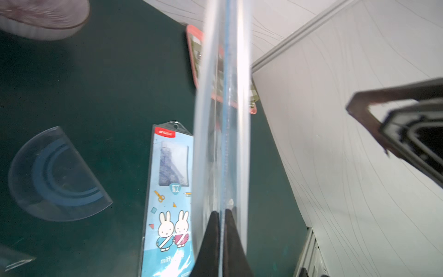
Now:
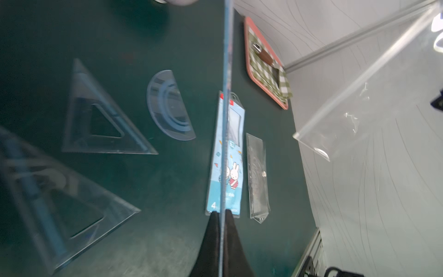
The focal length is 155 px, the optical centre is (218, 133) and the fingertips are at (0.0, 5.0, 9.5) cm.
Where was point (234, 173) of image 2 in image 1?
[182, 225]
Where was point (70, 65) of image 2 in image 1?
out of view
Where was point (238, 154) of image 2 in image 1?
[187, 196]
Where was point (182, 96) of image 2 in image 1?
[83, 155]
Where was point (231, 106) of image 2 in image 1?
[171, 140]
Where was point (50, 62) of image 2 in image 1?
out of view
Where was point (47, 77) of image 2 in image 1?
out of view
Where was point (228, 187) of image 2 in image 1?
[172, 249]
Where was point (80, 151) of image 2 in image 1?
out of view
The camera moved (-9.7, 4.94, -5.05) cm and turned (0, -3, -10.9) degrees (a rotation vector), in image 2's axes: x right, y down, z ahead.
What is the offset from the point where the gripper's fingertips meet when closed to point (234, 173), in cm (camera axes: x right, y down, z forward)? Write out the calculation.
Same point in image 1: (182, 225)
Lens distortion: small
Corrected for the turn = (182, 225) rotated by (0, 3, 10.9) degrees = (174, 216)
Shift in x = 174 - 234 = -60 px
Pixels from centre = 174 - 218 = -44 px
Depth = (focal length * move right - pixels from centre * move ahead) / shift = (155 * (-9.7) - (-44) * (-5.05)) / (-60) = (-1503.5 - 222.2) / (-60) = -1725.7 / (-60) = 28.8 cm
Right of the camera ~ 2.9 cm
Down from the camera ~ 6.8 cm
From the fingertips = (right, down, depth) - fingertips = (2.9, 6.8, 28.8) - (0.0, 5.0, 9.5) = (2.9, 1.8, 19.3) cm
Is that point where the fingertips would close? no
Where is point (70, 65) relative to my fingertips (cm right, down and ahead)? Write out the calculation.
Same point in image 1: out of view, so can't triangulate
Estimated depth ~ 15.0 cm
Right of the camera ~ -14.4 cm
Down from the camera ~ -6.2 cm
From the fingertips = (right, down, depth) - fingertips = (-14.4, -6.2, 15.0) - (0.0, 5.0, 9.5) = (-14.4, -11.2, 5.5) cm
Is that point where the fingertips would close? no
